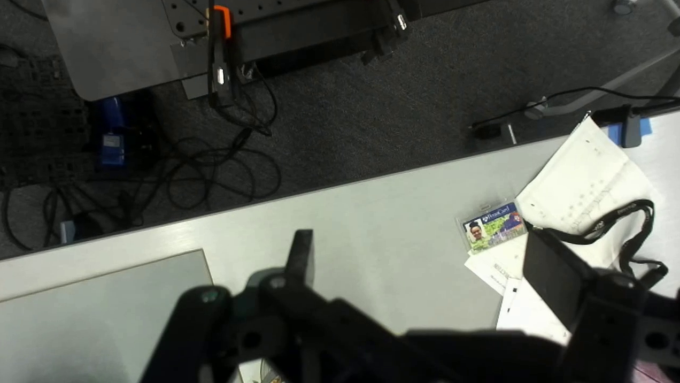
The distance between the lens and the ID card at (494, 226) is 23.8 inches.
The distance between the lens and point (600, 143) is 24.1 inches.
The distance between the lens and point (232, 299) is 4.5 inches.
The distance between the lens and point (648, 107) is 24.2 inches.
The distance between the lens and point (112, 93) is 19.8 inches.
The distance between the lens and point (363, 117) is 48.8 inches.
